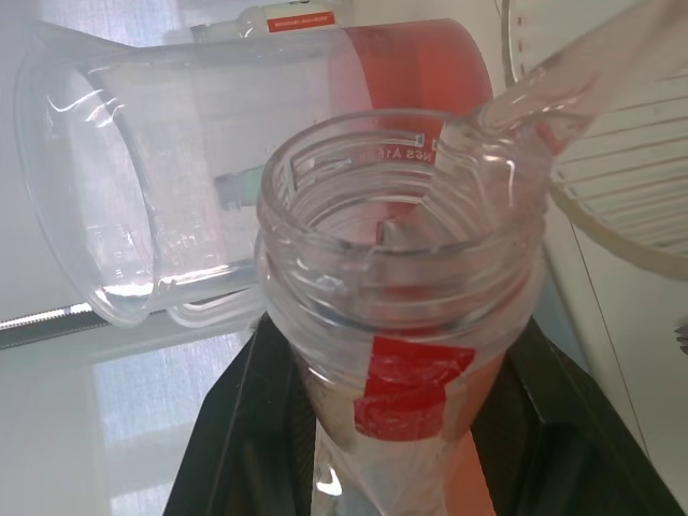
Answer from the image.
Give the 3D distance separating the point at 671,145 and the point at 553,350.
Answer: approx. 0.122 m
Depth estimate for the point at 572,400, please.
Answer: approx. 0.061 m
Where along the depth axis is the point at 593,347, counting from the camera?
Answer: approx. 0.207 m
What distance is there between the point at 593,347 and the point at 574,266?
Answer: approx. 0.041 m
